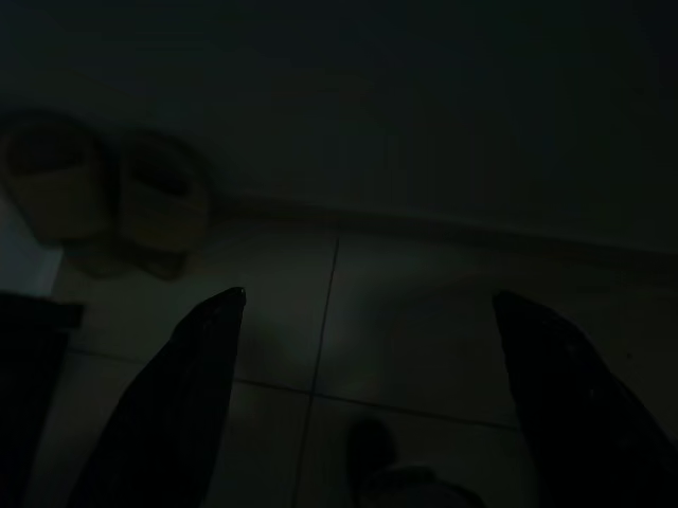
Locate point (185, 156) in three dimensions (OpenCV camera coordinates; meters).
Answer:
(-0.181, -0.110, 0.487)

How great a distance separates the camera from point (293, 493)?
580mm

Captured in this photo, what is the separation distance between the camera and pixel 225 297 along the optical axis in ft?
0.311

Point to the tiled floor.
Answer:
[424, 348]

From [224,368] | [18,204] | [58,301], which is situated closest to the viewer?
[224,368]

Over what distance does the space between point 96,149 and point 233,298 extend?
1.640 feet

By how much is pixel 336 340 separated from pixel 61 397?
1.353ft

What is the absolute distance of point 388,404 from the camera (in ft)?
1.983

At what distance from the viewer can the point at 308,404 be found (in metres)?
0.609

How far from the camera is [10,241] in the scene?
537 millimetres

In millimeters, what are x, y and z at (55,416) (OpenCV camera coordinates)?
(-422, 238, 618)

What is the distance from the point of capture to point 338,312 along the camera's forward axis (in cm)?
64.8

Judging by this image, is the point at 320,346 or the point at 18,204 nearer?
the point at 18,204

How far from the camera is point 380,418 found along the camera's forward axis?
0.600 m

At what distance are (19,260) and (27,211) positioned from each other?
0.092 metres

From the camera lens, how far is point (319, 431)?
0.599 meters

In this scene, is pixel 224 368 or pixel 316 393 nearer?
pixel 224 368

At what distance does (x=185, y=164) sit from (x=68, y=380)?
399mm
